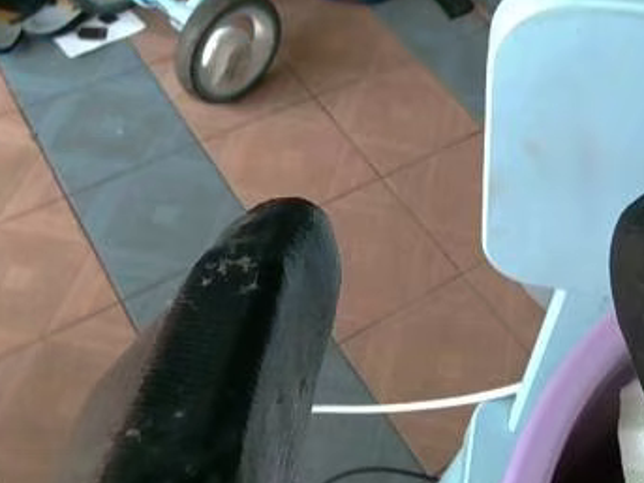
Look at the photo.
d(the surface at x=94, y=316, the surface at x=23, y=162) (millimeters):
277
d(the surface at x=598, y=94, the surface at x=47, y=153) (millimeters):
946
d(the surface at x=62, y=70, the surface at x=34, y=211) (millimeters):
262
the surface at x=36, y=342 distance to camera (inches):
38.5
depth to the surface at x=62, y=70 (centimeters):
121.9
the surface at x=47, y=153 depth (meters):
1.133
